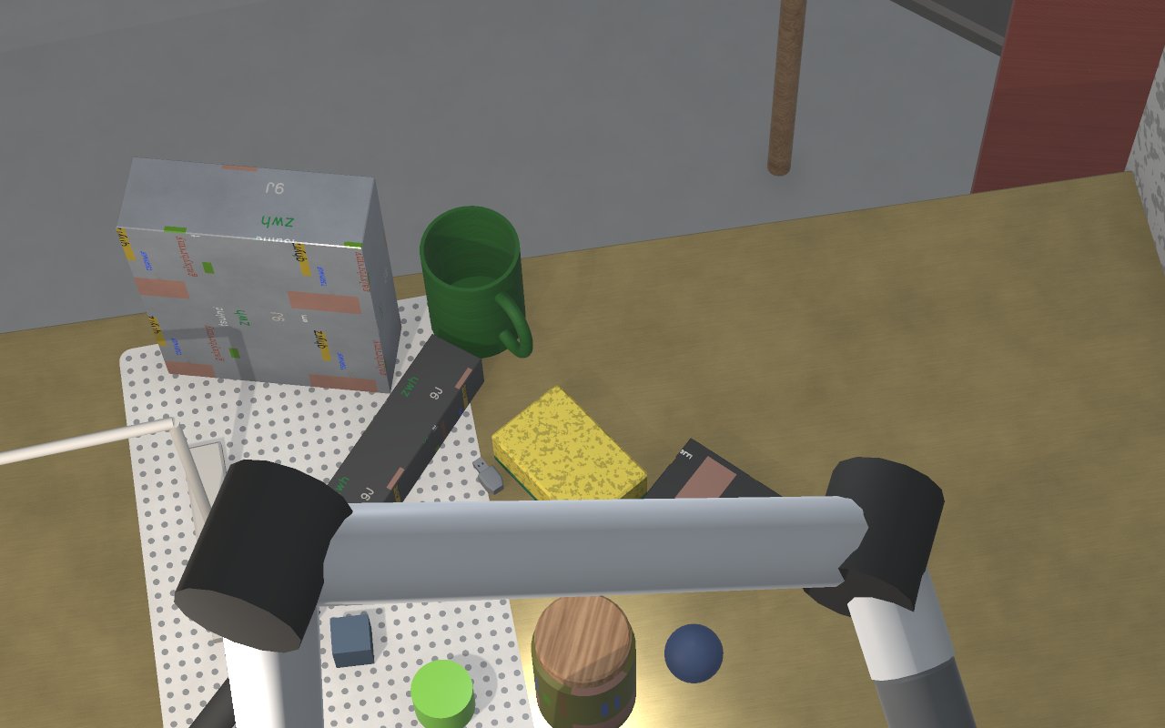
In the real world, the longest dimension of the mug near (471, 262) is about 0.12 m.
In reality, the mug near (471, 262) is 0.07 m wide.
From where the picture was taken, the box near (410, 425) is about 1.83 m away.
